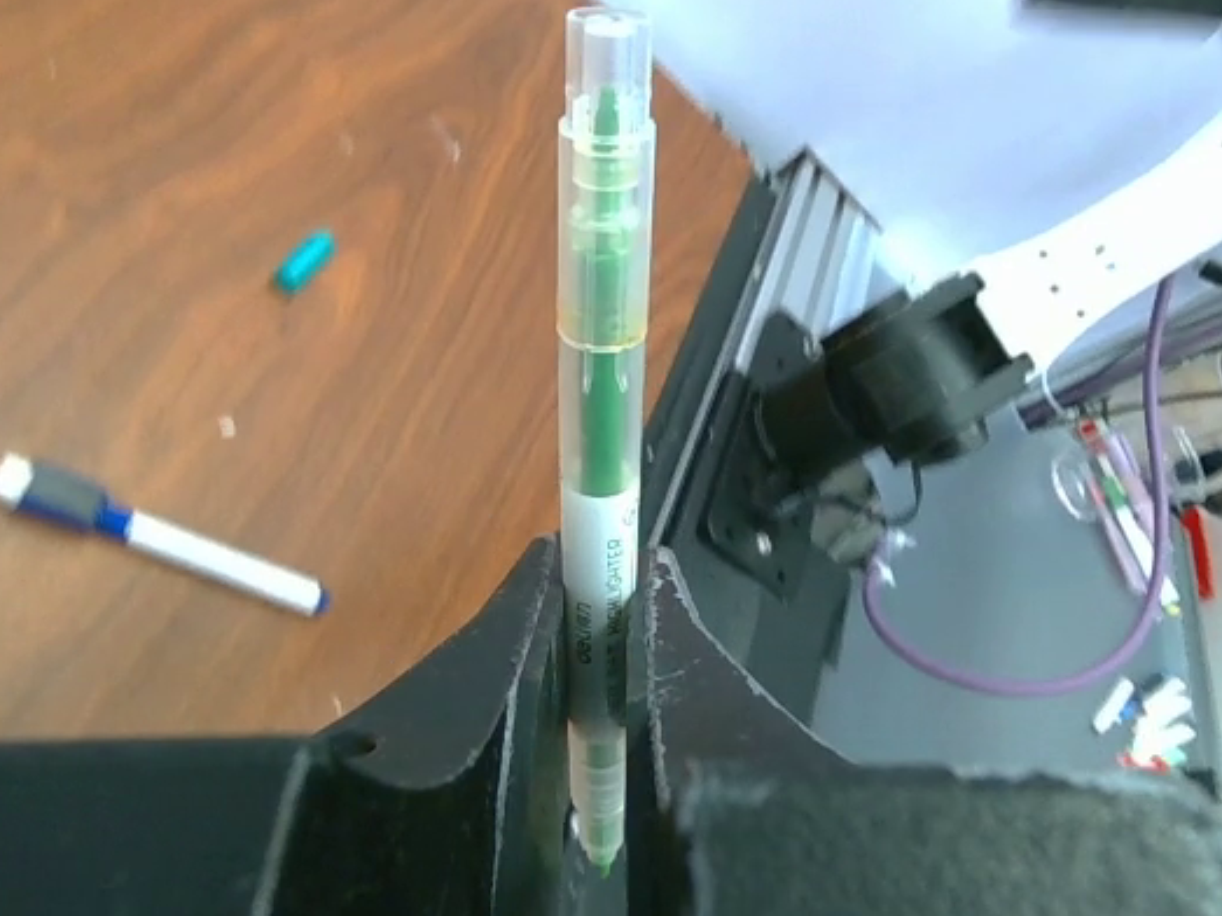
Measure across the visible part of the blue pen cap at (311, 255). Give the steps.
True size: about 3.2 cm
Edge pixels: (280, 287), (331, 236)
Apparent size = sqrt((331 - 280)^2 + (287 - 236)^2) = 72 px
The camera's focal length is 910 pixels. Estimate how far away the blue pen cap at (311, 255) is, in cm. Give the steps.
Distance = focal length * true size / apparent size = 910 * 3.2 / 72 = 40.4 cm
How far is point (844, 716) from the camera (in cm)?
49.3
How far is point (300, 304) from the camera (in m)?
0.383
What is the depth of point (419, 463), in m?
0.390
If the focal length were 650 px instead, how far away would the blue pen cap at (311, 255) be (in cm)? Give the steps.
Distance = focal length * true size / apparent size = 650 * 3.2 / 72 = 28.9 cm
